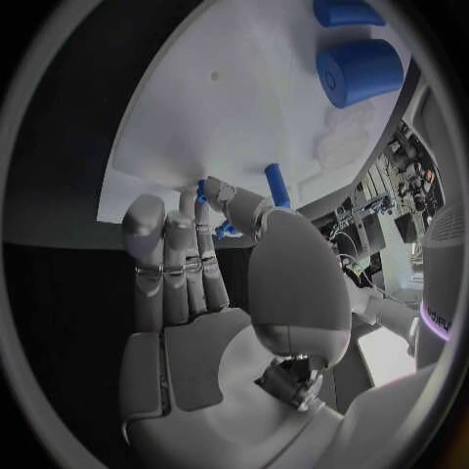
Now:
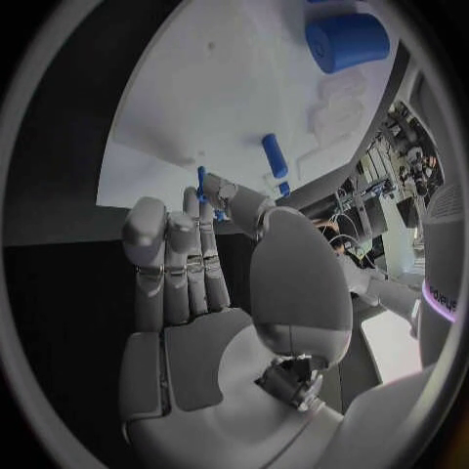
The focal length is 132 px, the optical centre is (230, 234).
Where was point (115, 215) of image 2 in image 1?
[115, 228]
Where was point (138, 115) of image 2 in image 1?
[139, 140]
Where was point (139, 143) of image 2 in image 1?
[140, 166]
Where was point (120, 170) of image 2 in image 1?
[121, 189]
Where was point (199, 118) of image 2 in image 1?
[202, 146]
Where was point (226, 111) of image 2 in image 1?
[230, 139]
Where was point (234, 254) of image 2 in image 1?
[232, 267]
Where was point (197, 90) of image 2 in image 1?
[201, 118]
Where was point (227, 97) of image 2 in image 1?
[231, 125]
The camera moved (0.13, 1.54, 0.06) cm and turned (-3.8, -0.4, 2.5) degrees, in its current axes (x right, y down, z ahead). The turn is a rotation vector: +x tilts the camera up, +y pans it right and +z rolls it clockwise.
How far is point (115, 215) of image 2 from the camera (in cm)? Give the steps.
In image 1: (115, 228)
Lens distortion: too large to triangulate
Estimated depth ≈ 18.9 cm
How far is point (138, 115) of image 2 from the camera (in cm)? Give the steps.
In image 1: (139, 140)
Lens distortion: too large to triangulate
Estimated depth ≈ 7.0 cm
